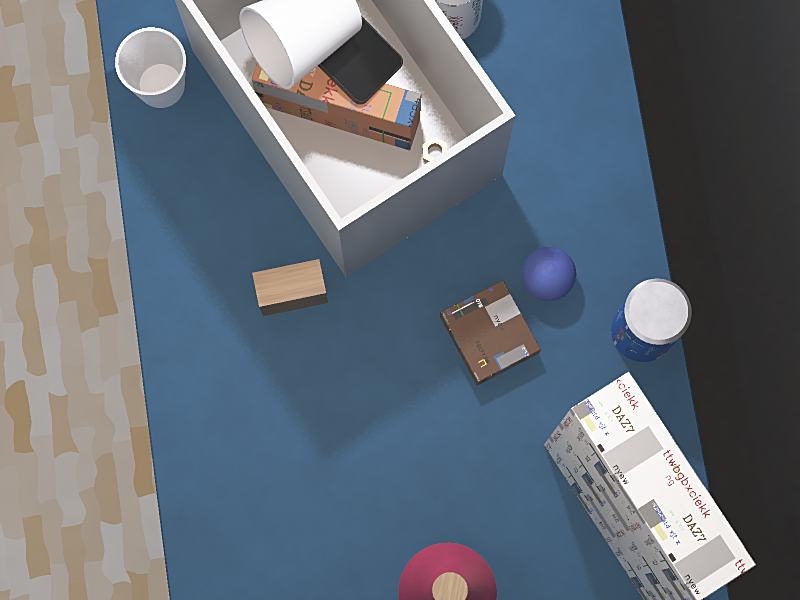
The estimated depth of the cup near column 152, row 66 from the camera is 6.3ft.
The estimated depth of the ball near column 548, row 274 from the camera is 5.9ft.
The estimated depth of the block near column 290, row 287 from the camera is 5.9ft.
The estimated depth of the spot at pixel column 734, row 547 from the camera is 5.0ft.
The estimated depth of the spot at pixel column 369, row 196 from the camera is 6.2ft.
The estimated depth of the spot at pixel column 396, row 62 from the camera is 6.0ft.
From the lens, the spot at pixel column 238, row 290 is about 6.1ft away.
Out of the spot at pixel column 561, row 276 and the spot at pixel column 5, row 296, closest to the camera is the spot at pixel column 561, row 276.
